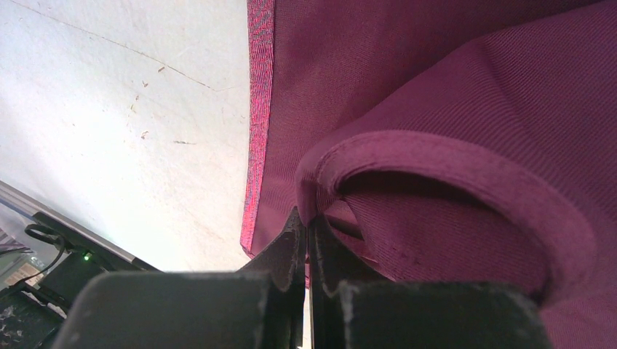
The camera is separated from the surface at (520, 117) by 9 cm.
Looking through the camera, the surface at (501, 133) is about 9 cm away.
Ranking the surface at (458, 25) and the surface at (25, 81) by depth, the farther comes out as the surface at (25, 81).
